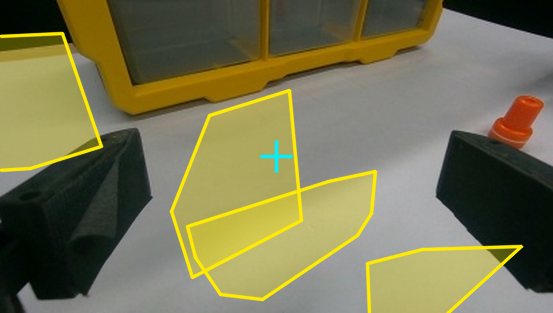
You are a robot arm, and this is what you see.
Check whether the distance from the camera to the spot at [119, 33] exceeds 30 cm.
nope

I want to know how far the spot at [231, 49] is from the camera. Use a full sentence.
The camera is separated from the spot at [231, 49] by 26 cm.

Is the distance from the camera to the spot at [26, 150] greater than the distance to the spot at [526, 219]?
yep

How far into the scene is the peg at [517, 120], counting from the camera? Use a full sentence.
The z-distance from the camera to the peg at [517, 120] is 23 cm.

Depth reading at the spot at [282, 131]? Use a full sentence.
The camera depth at the spot at [282, 131] is 24 cm.

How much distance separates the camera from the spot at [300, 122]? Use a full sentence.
As far as I can tell, the spot at [300, 122] is 25 cm from the camera.

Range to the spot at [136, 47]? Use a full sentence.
The spot at [136, 47] appears at a camera distance of 21 cm.

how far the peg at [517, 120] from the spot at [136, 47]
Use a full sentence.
The peg at [517, 120] and the spot at [136, 47] sit about 30 cm from each other.

